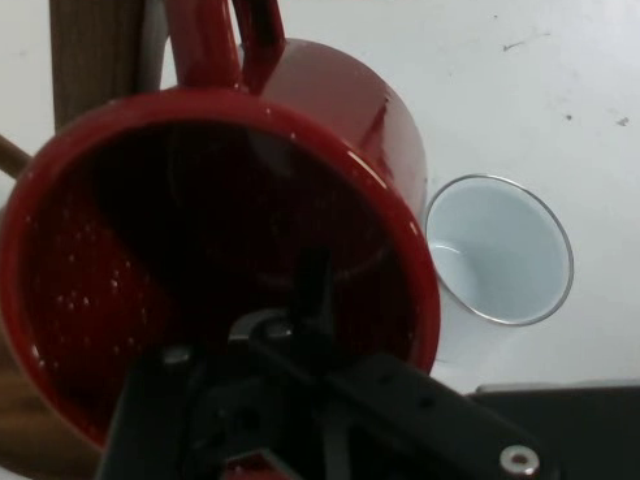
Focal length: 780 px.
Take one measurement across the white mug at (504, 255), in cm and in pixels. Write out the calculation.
Real span ≈ 8.4 cm
Edge pixels: (439, 191), (557, 308)
Span in pixels = √((557 − 439)² + (308 − 191)²) = 166 px
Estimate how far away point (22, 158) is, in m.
0.271
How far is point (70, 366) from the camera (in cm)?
19.2
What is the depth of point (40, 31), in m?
0.474
